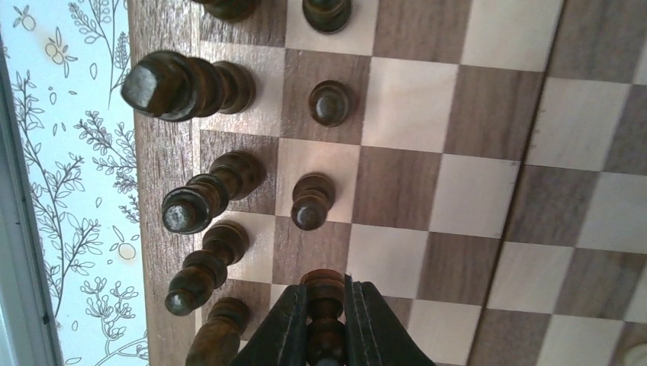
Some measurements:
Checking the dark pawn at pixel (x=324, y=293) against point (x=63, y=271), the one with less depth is the dark pawn at pixel (x=324, y=293).
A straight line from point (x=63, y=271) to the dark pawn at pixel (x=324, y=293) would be 16.2 centimetres long.
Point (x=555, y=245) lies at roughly 12.7 centimetres from the camera.
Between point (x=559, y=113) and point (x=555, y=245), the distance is 5.1 centimetres.
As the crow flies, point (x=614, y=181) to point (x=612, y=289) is 4.6 centimetres.
